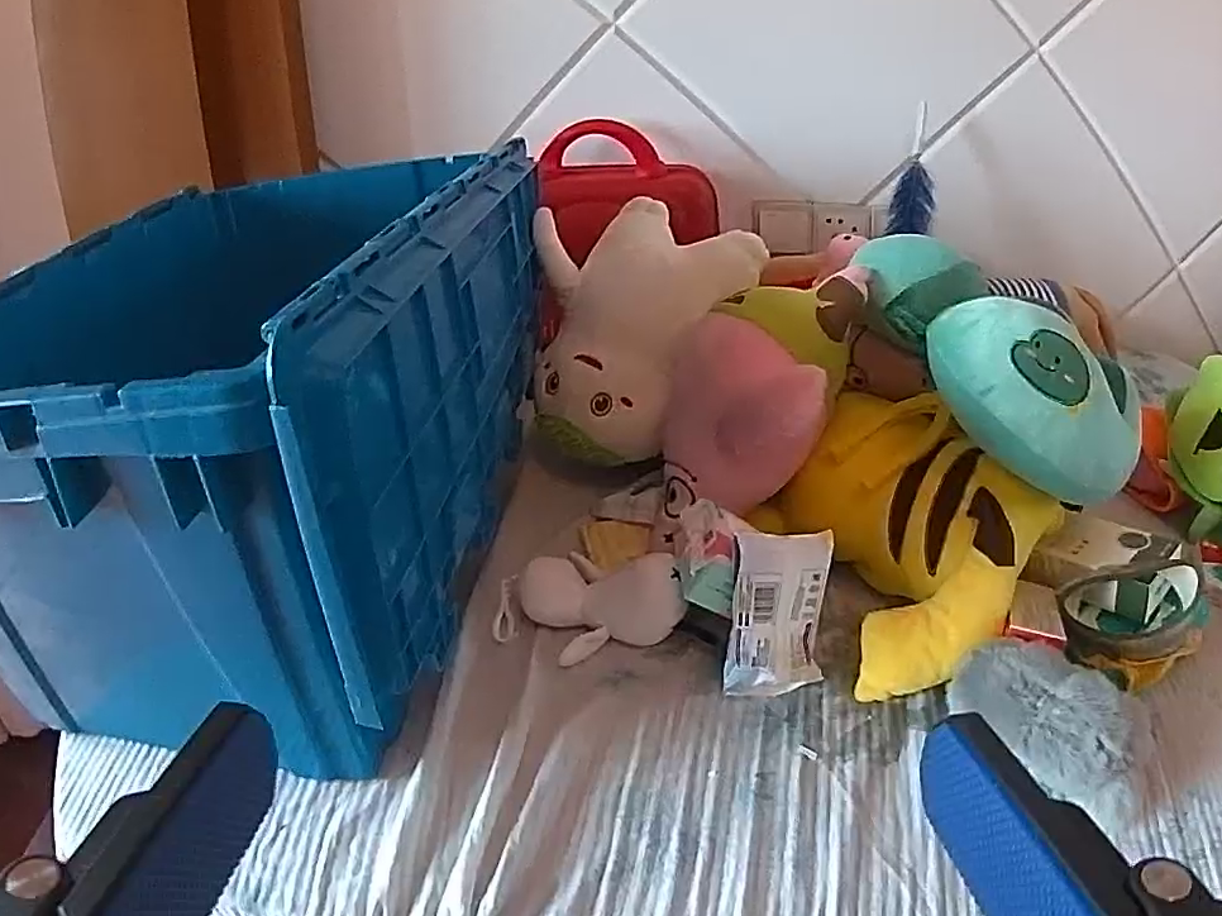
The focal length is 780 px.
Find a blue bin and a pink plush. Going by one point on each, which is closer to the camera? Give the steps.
Blue bin: pixel (201, 458), depth ~ 29.0 cm
Pink plush: pixel (743, 424), depth ~ 52.7 cm
Depths: 29.0 < 52.7
Closer to the camera: blue bin
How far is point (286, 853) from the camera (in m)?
0.42
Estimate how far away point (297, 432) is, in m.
0.28
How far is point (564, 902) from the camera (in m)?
0.39
